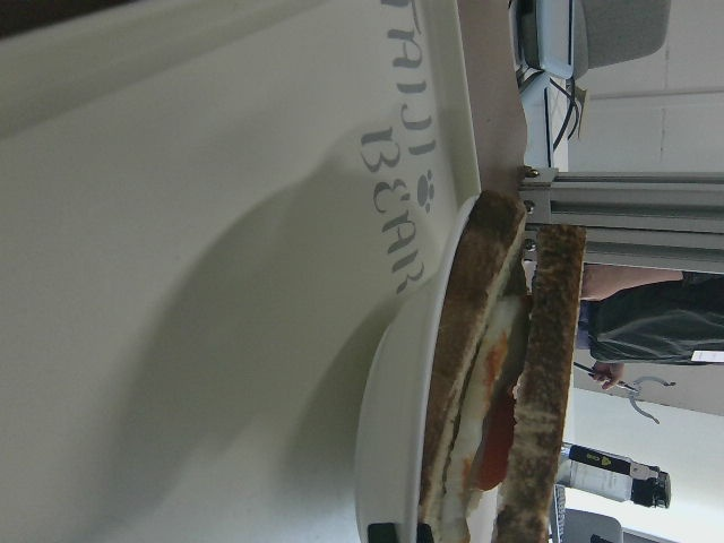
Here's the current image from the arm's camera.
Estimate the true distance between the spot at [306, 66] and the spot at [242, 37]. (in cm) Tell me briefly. Roughly 2.9 cm in a straight line.
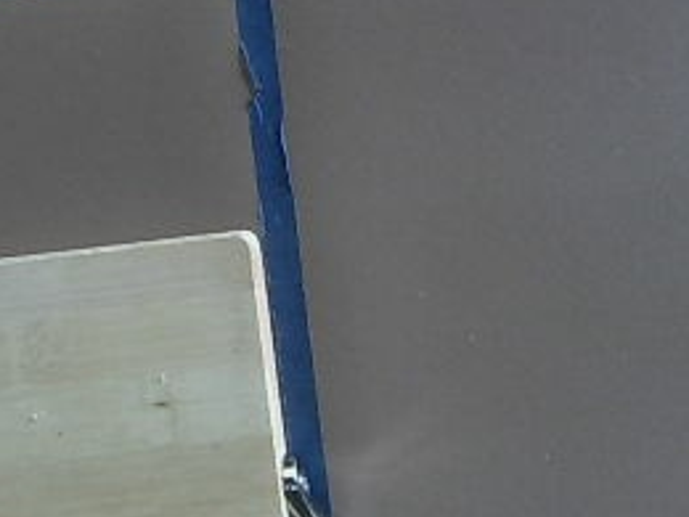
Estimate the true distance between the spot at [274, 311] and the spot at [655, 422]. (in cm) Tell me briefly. Roughly 10.9 cm in a straight line.
